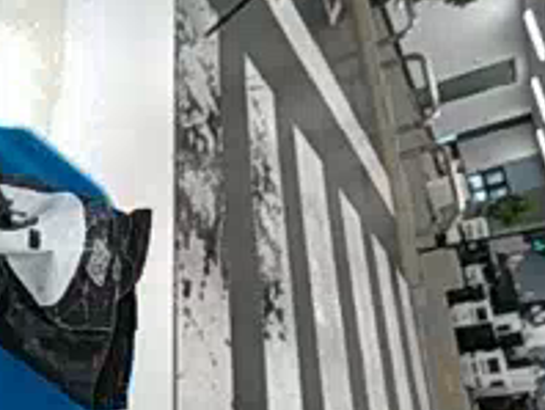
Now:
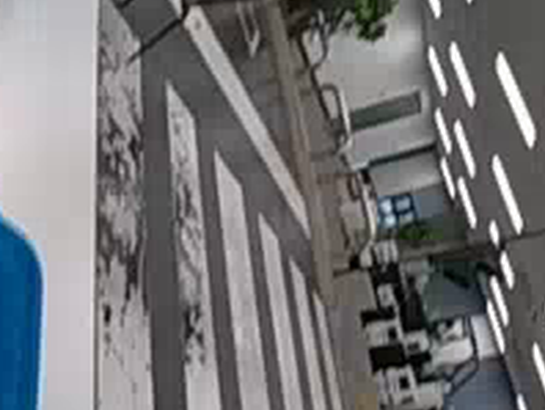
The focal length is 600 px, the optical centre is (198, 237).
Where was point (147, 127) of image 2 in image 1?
[225, 102]
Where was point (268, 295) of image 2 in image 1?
[349, 272]
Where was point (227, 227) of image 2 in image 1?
[306, 202]
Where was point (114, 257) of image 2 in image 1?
[192, 231]
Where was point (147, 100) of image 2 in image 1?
[225, 74]
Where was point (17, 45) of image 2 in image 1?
[94, 3]
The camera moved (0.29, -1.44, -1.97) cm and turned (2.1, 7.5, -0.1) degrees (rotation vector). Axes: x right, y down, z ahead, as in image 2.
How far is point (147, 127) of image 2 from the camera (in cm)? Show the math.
In image 1: (225, 102)
Lens distortion: small
Without the rotation = (225, 102) rotated by (-2.1, -7.5, 0.1) degrees = (147, 125)
Parallax in y = 125 - 127 = -2 px, too small to triangulate
Depth by eye: about 286.8 cm
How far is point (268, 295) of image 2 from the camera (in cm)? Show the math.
In image 1: (349, 272)
Lens distortion: small
Without the rotation = (349, 272) rotated by (-2.1, -7.5, 0.1) degrees = (268, 293)
Parallax in y = 293 - 295 = -2 px, too small to triangulate
Depth by eye: about 413.0 cm
